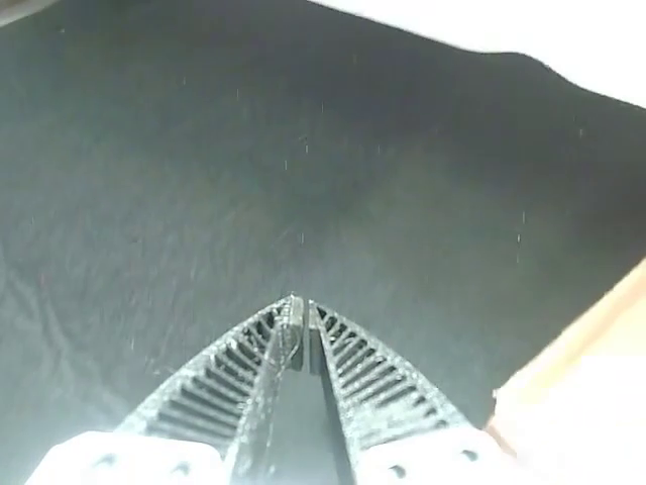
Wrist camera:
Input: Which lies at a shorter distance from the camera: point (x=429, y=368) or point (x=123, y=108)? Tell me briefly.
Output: Point (x=429, y=368) sits closer.
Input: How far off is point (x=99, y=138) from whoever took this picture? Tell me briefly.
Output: I'd say 30 cm.
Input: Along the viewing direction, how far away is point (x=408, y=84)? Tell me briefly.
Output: Roughly 28 cm.
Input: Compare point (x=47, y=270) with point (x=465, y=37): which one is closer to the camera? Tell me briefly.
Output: The closer one is point (x=47, y=270).
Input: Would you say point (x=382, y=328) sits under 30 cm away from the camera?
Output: yes
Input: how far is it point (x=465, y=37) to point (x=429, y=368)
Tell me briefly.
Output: Close to 22 cm.
